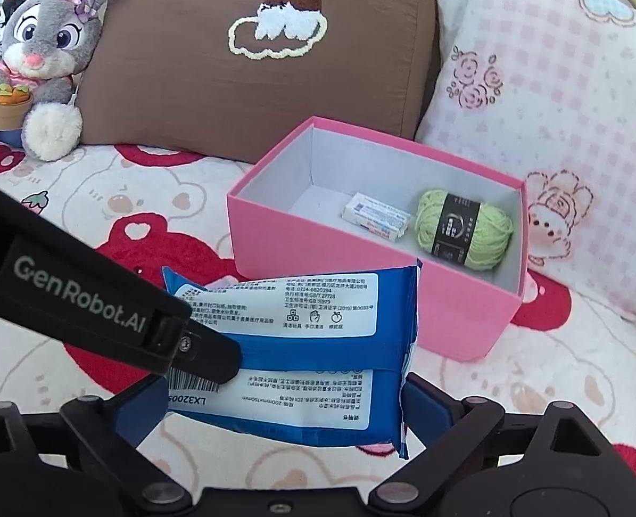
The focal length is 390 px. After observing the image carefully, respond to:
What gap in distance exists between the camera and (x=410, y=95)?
471mm

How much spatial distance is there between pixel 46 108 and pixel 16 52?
0.443 feet

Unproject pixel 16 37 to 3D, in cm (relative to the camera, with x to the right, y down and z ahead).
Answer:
(-53.0, -42.4, 48.0)

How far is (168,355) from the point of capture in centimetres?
8.9

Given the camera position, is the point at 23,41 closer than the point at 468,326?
No

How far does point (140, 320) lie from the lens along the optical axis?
0.258 ft

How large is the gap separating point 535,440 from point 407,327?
73 millimetres

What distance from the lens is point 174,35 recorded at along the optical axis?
53.2 cm

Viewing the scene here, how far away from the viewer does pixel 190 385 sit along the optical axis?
0.485 feet

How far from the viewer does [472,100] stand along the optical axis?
0.43 meters

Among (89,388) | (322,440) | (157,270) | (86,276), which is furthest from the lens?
(157,270)

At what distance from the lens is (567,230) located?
43.1 cm

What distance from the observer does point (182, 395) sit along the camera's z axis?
5.79 inches

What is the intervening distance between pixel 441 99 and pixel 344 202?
19.3 centimetres

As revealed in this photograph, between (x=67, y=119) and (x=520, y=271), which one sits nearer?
(x=520, y=271)

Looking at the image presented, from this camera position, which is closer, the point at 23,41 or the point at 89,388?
the point at 89,388

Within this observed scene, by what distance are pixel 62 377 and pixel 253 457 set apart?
0.665ft

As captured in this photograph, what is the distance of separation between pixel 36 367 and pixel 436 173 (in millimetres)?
503

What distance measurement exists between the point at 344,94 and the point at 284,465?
0.42 meters

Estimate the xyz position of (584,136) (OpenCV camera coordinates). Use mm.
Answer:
(315, -148, 374)

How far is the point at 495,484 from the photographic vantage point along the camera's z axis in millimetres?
52

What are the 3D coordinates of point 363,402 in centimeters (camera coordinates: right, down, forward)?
(1.6, 4.8, 12.7)

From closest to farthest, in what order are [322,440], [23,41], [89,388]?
[322,440] → [89,388] → [23,41]
